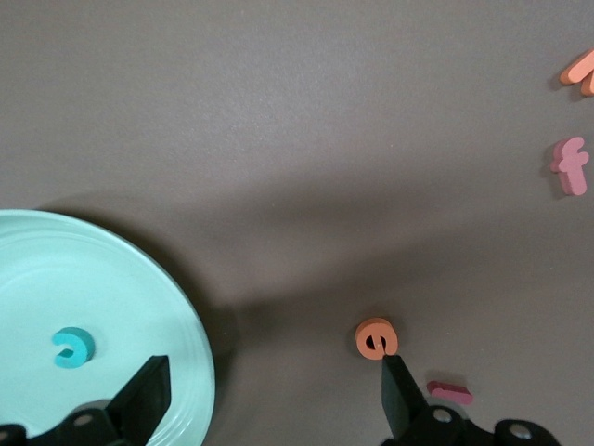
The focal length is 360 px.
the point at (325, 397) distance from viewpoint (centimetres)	23.8
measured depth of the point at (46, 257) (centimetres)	21.3
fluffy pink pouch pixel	No fluffy pink pouch in this image.
